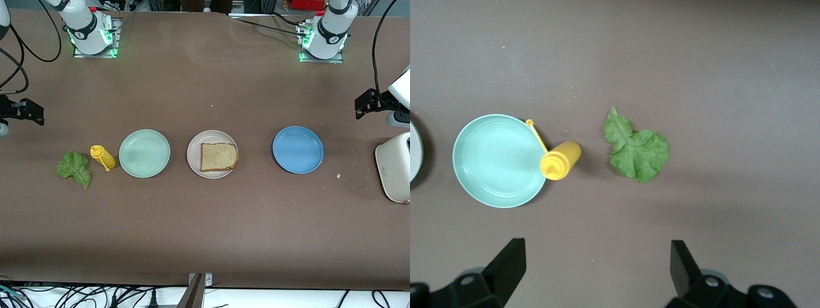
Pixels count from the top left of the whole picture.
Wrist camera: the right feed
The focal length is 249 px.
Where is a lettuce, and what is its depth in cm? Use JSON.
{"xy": [638, 153], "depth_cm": 52.0}
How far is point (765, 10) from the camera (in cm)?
48.5
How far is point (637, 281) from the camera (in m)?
0.588
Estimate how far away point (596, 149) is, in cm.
53.3
